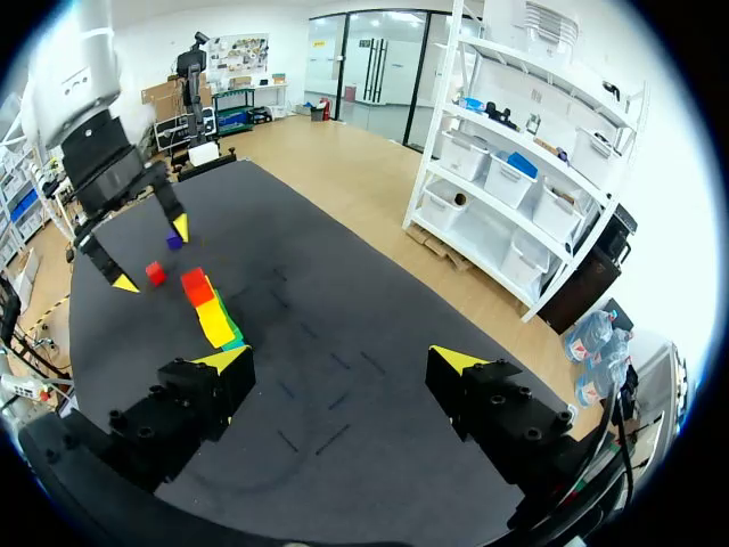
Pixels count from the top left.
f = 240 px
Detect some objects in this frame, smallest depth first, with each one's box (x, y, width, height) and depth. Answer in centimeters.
- red block: [181, 268, 33, 40], 23.9 cm
- yellow block: [196, 297, 39, 51], 24.5 cm
- red block: [146, 262, 20, 24], 34.0 cm
- purple block: [166, 230, 17, 21], 41.1 cm
- white plastic bin: [484, 155, 52, 54], 103.8 cm
- white storage shelf: [428, 162, 144, 99], 104.3 cm
- white plastic bin: [501, 229, 49, 59], 114.3 cm
- white plastic bin: [441, 130, 48, 51], 115.1 cm
- white plastic bin: [421, 180, 48, 51], 138.8 cm
- white storage shelf: [412, 209, 128, 98], 146.5 cm

